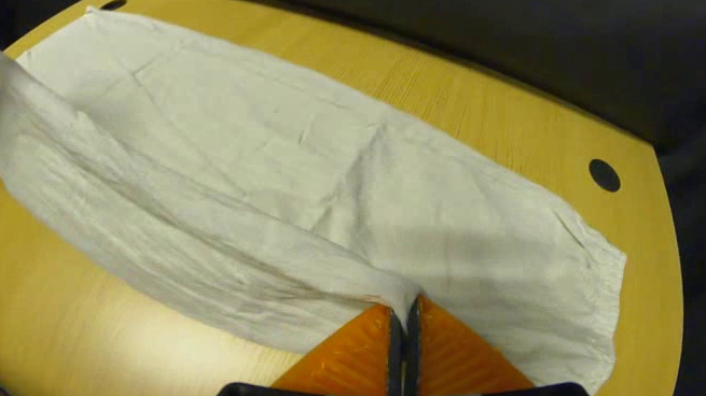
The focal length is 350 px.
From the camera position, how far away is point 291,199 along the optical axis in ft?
0.907

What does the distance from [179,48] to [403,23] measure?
30.2cm

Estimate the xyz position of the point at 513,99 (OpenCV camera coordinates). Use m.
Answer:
(0.217, -0.149, 0.413)

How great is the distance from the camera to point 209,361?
0.202m

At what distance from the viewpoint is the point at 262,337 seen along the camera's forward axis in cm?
21.5

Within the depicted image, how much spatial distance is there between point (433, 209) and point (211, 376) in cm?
23.7

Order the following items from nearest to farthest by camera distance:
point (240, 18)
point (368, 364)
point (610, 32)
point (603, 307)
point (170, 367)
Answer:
point (368, 364)
point (170, 367)
point (603, 307)
point (610, 32)
point (240, 18)

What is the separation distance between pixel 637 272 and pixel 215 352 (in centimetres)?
40.8

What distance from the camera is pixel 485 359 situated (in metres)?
0.095

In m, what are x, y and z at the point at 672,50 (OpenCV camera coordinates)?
(0.398, -0.200, 0.252)

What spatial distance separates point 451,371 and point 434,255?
179 millimetres

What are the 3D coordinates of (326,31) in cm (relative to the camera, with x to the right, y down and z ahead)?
(-4.7, -27.2, 44.9)

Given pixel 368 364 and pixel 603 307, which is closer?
pixel 368 364

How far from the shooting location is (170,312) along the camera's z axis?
8.54 inches

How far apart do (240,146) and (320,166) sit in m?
0.078

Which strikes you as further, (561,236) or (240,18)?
(240,18)

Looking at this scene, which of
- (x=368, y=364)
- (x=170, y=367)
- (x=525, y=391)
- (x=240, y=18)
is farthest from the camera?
(x=240, y=18)

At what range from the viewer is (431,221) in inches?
11.27

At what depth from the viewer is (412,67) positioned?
42.3 centimetres

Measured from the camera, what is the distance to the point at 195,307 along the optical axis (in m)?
0.218

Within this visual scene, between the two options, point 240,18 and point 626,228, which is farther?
point 240,18

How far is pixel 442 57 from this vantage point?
0.446m

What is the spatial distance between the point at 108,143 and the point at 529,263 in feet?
1.340
